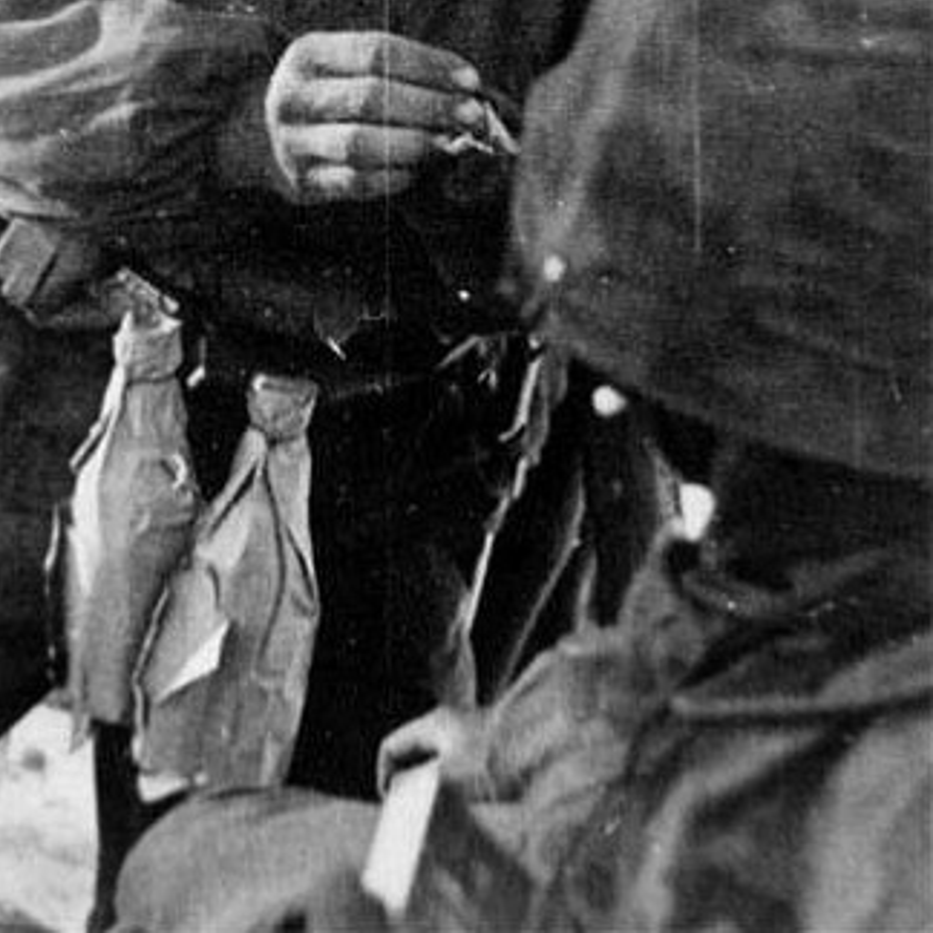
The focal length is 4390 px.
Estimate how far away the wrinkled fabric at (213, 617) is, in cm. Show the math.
Edge pixels: (274, 376), (205, 794)
True span ≈ 25.6 cm
Apparent span = √((274 − 205)² + (794 − 376)²) = 424 px
Depth = focal length × true span ÷ apparent span = 4390 × 25.6 ÷ 424 = 265.1 cm
